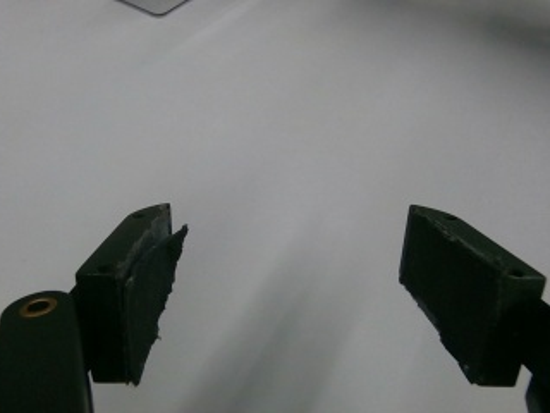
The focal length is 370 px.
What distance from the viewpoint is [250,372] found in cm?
16.0

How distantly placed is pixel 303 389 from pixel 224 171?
0.408ft

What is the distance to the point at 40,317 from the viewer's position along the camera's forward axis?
0.062 m

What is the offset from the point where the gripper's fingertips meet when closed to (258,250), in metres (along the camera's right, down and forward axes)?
(-0.012, 0.015, 0.080)

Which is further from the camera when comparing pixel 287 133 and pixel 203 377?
pixel 287 133

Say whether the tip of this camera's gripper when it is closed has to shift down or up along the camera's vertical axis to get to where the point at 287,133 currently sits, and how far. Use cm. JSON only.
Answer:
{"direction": "up", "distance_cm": 5.5}

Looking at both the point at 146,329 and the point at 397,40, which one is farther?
the point at 397,40

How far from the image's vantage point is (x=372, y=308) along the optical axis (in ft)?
0.603

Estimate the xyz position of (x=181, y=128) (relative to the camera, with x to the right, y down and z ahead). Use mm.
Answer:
(-60, -50, 237)

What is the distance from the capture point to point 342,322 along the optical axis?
17.8 centimetres

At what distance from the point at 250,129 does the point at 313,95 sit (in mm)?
60

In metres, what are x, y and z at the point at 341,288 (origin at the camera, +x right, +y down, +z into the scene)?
(0.033, 0.041, 0.188)

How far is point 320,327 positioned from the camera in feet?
0.576

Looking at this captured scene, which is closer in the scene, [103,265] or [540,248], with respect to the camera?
[103,265]

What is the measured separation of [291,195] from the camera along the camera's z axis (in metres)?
0.217

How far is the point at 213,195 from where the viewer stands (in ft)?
0.690

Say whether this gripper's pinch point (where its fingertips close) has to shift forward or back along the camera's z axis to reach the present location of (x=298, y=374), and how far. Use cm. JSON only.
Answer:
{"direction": "forward", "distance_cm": 4.9}

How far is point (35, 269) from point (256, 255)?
108mm

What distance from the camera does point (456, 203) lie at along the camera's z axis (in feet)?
0.751

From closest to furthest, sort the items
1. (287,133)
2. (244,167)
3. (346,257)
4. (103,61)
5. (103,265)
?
(103,265)
(346,257)
(244,167)
(287,133)
(103,61)

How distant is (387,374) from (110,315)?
0.139 m

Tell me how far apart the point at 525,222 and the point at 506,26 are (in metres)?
0.232

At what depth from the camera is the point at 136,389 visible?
0.493 ft

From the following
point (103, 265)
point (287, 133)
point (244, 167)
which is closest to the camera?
point (103, 265)

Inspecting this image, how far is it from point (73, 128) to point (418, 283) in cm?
21.9

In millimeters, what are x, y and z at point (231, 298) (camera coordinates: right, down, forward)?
(-21, 44, 178)

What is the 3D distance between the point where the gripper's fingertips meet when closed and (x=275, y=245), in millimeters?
84
